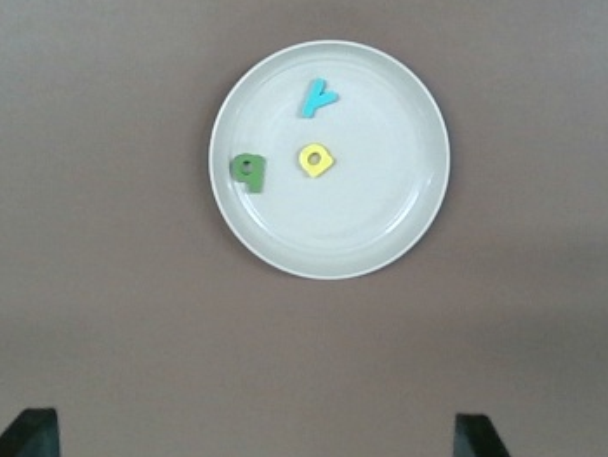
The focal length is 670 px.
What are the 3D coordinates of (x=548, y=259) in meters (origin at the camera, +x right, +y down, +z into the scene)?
(0.214, 0.027, 0.591)

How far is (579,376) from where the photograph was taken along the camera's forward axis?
2.008ft

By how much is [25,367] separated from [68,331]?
2.11 inches

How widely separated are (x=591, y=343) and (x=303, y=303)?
261 mm

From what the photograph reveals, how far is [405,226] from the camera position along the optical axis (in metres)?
0.572

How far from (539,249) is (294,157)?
0.229m

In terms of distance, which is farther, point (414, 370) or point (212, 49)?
point (414, 370)

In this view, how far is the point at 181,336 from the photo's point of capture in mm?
606

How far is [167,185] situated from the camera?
0.580 meters

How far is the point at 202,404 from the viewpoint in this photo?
61.9 centimetres

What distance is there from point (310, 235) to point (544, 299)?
21.6 centimetres

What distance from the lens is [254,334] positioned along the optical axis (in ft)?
1.988

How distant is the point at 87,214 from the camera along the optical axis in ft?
1.919

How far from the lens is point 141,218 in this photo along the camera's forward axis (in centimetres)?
58.6

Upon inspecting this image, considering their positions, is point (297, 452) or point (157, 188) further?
point (297, 452)

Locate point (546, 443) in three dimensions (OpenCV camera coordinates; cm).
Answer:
(22.1, 19.6, 62.5)

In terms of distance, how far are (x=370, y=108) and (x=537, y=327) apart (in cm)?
24.6

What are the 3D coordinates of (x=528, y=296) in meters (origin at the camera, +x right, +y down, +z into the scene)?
(0.199, 0.059, 0.598)

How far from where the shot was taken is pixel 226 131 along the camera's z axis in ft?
1.816

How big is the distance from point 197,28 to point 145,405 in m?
0.338

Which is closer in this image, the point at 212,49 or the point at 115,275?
the point at 212,49
